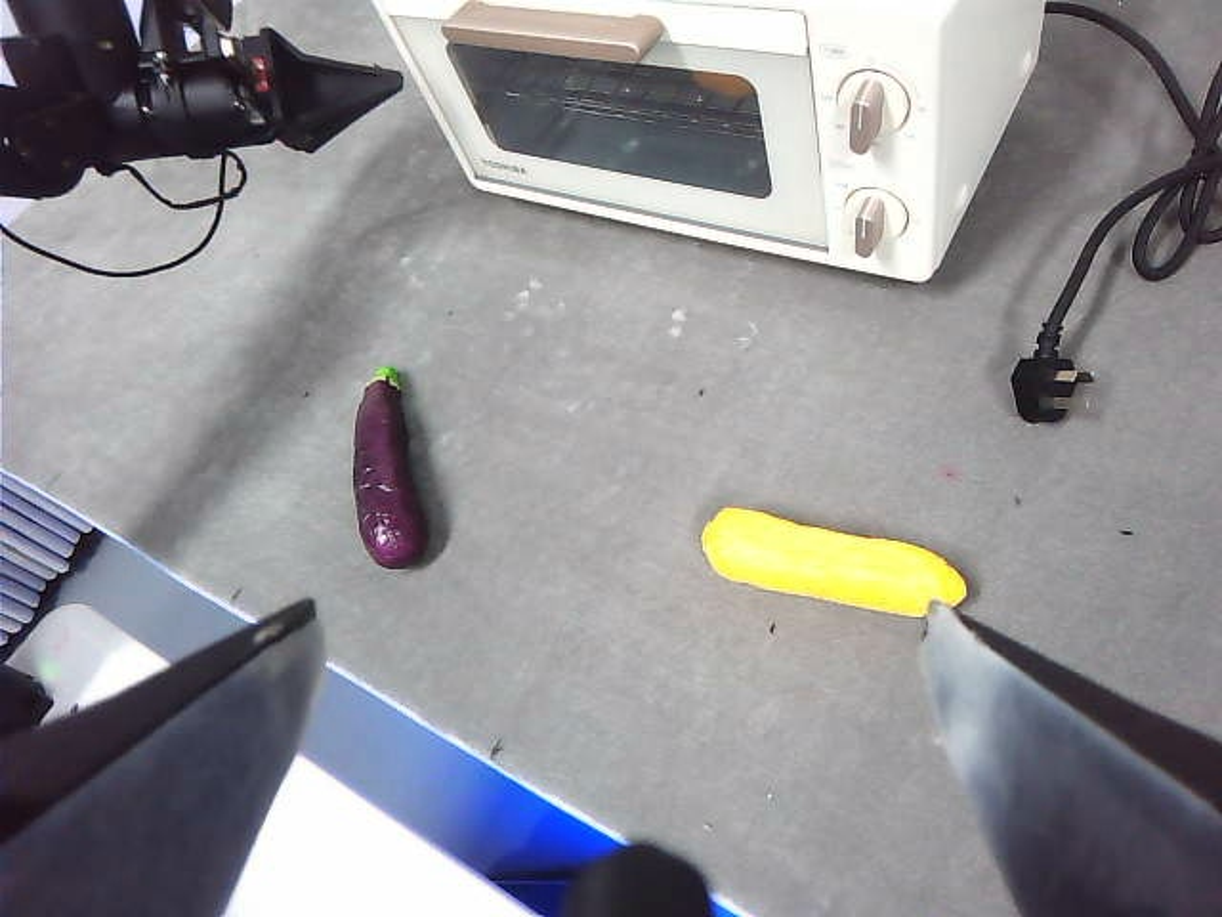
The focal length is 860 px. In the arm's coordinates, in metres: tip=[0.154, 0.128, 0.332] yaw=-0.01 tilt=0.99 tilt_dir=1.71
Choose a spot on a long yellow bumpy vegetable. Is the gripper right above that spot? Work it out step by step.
Long yellow bumpy vegetable: pixel (757, 549)
Where the gripper would land: (767, 911)
Offset right in the image: about 0.010 m
Offset up in the image: about 0.161 m
Image right, in the arm's axes = (cos(yaw), sin(yaw)) = (cos(-0.01), sin(-0.01)) = (1.000, -0.010)
Image up, in the arm's axes = (-sin(yaw), cos(yaw)) = (0.010, 1.000)
Move = offset right * image right + offset up * image up = 0.010 * (1.000, -0.010) + 0.161 * (0.010, 1.000) = (0.012, 0.161) m
Goal = tip + move = (0.154, 0.128) + (0.012, 0.161) = (0.166, 0.289) m
Distance to move = sqrt(0.012^2 + 0.161^2) = 0.161 m
Lined up (within 0.02 m)? 0.161 >= 0.02, so no
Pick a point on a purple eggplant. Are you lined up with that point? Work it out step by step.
Purple eggplant: pixel (392, 524)
Where the gripper would land: (767, 911)
Offset right in the image: about -0.204 m
Offset up in the image: about 0.204 m
Image right, in the arm's axes = (cos(yaw), sin(yaw)) = (cos(-0.01), sin(-0.01)) = (1.000, -0.010)
Image up, in the arm's axes = (-sin(yaw), cos(yaw)) = (0.010, 1.000)
Move = offset right * image right + offset up * image up = -0.204 * (1.000, -0.010) + 0.204 * (0.010, 1.000) = (-0.202, 0.206) m
Goal = tip + move = (0.154, 0.128) + (-0.202, 0.206) = (-0.048, 0.334) m
Distance to move = sqrt((-0.202)^2 + 0.206^2) = 0.289 m
Lined up (within 0.02 m)? 0.289 >= 0.02, so no
